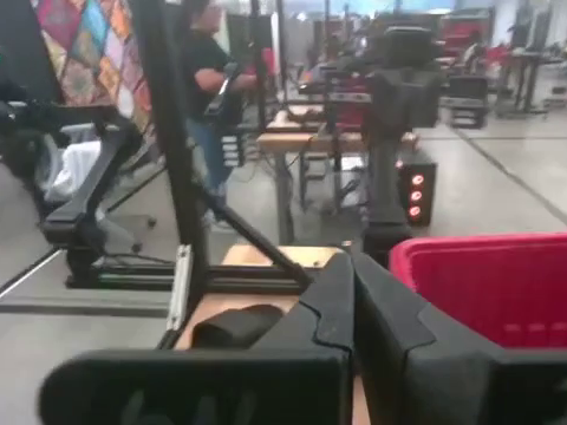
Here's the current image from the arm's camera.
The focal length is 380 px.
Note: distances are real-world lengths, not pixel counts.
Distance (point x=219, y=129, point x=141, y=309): 1.0 meters
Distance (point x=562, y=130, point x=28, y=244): 5.8 meters
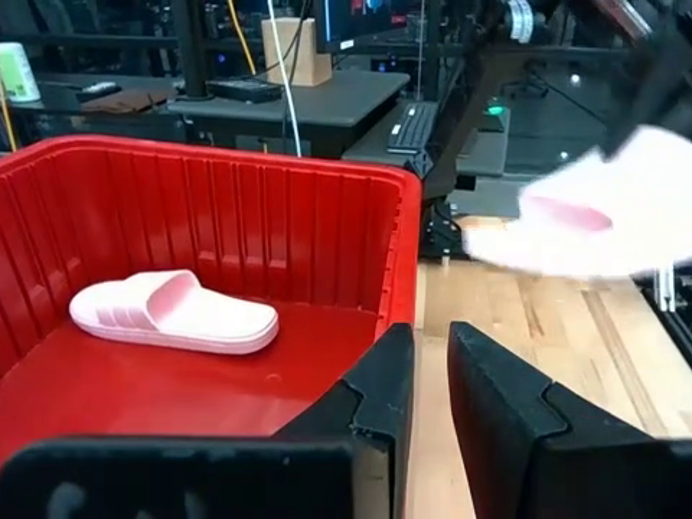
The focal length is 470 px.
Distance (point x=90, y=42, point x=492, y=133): 3.3 meters
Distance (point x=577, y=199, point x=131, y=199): 0.5 meters
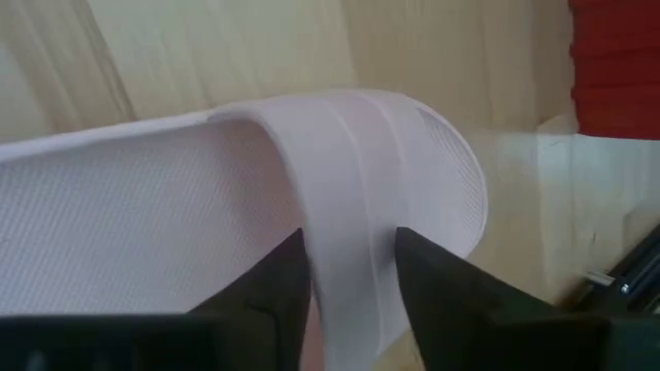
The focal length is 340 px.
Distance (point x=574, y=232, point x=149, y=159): 0.3 meters
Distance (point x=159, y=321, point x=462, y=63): 0.2 meters
